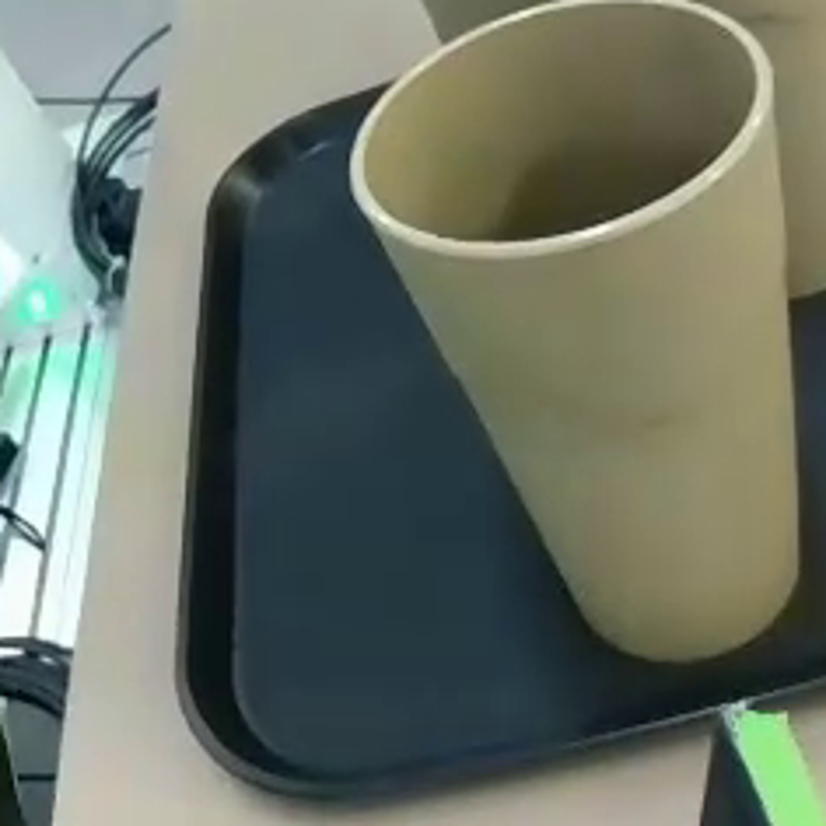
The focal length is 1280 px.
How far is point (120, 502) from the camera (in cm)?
47.9
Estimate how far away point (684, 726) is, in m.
0.310
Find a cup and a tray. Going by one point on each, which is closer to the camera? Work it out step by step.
Cup: at (561, 180), depth ≈ 30.6 cm
Tray: at (383, 642), depth ≈ 37.8 cm
Depths: 30.6 < 37.8
Closer: cup
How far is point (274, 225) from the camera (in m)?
0.571
